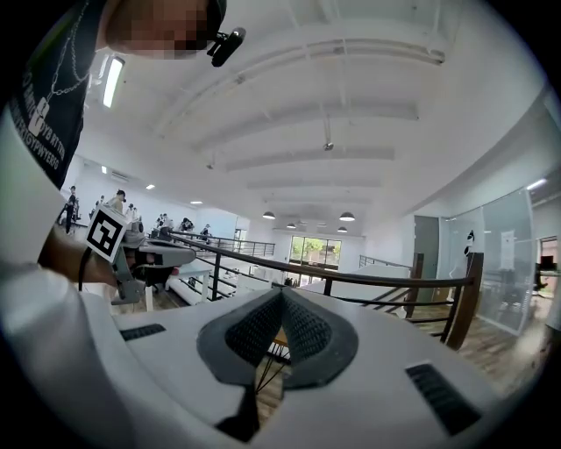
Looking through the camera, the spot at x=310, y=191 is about 18 feet away.
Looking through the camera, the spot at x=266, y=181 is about 18 feet away.
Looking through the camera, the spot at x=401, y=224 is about 10 feet away.
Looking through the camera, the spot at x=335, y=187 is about 16 feet away.
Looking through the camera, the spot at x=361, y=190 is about 16 feet away.
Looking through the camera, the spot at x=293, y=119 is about 8 feet away.
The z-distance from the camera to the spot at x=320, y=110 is 7 feet.
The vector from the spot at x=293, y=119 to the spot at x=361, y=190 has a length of 13 feet.
